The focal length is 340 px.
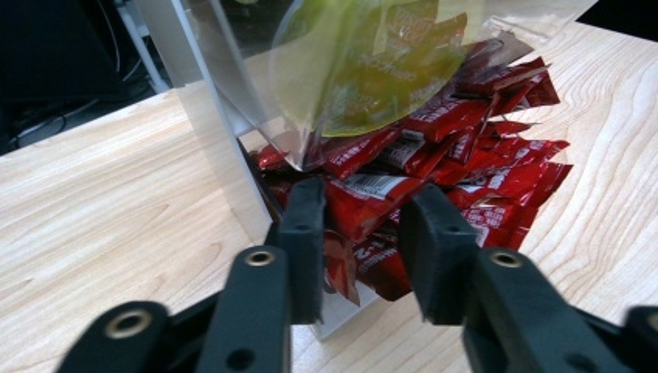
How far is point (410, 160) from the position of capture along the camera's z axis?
10.1 cm

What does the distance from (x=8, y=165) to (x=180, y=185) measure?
0.183m

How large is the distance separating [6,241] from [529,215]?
1.137ft

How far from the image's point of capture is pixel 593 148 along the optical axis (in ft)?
0.913

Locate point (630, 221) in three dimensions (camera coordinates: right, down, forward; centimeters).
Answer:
(20.6, 2.3, 22.8)

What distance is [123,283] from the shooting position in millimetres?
225

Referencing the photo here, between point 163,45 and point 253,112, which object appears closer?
point 253,112

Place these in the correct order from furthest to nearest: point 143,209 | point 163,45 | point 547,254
point 143,209, point 547,254, point 163,45

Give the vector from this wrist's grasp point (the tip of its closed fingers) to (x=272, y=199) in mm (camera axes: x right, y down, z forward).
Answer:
(-30, -3, 7)

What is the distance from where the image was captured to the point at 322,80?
0.252 ft

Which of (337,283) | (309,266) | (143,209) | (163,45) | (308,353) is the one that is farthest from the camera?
(143,209)

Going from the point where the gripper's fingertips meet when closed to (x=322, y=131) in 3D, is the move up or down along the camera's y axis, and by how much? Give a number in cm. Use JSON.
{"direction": "up", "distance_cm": 2.3}

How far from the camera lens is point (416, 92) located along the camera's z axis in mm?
98

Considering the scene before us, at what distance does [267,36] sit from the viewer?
72mm

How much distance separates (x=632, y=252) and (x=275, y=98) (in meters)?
0.252

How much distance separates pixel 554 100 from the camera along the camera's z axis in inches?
6.11

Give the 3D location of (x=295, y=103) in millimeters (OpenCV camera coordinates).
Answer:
(-8, -21, 83)

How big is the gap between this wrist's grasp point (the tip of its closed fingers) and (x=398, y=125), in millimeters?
31

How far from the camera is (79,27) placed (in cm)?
117.8

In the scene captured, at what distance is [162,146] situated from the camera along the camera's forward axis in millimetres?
321

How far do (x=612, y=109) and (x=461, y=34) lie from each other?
32.2cm

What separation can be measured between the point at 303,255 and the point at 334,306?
0.457 feet

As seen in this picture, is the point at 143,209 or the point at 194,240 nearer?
the point at 194,240

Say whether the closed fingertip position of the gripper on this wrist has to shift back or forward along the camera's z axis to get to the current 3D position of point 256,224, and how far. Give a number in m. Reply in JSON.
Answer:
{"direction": "forward", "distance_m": 0.059}

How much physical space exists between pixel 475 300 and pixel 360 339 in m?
0.137

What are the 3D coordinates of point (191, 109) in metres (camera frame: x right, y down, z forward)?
(-0.069, -0.039, 0.168)

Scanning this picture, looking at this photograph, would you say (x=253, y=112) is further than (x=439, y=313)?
Yes
